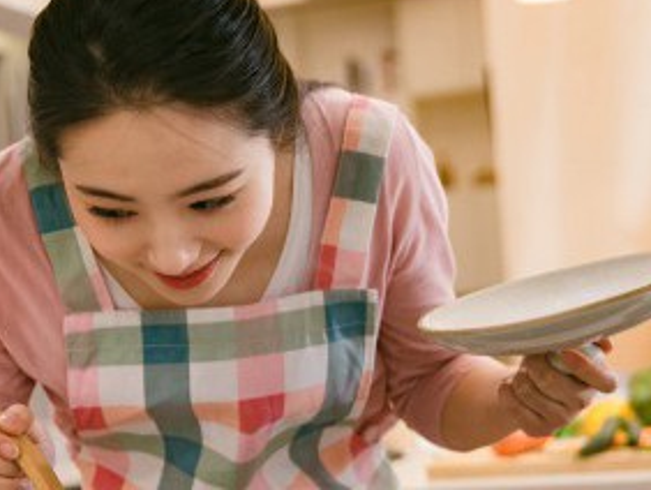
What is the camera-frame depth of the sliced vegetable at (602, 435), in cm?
222.1
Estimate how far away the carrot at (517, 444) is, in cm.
229.1
